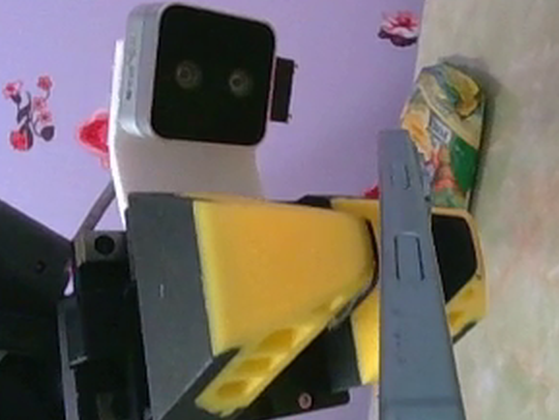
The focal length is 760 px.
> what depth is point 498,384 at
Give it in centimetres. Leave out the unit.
42.8
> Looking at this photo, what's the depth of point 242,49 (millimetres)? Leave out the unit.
242
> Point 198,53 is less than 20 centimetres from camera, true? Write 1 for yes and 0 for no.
0
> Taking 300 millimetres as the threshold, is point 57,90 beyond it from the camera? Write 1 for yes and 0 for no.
1
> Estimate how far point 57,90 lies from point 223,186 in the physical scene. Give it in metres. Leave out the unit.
0.516
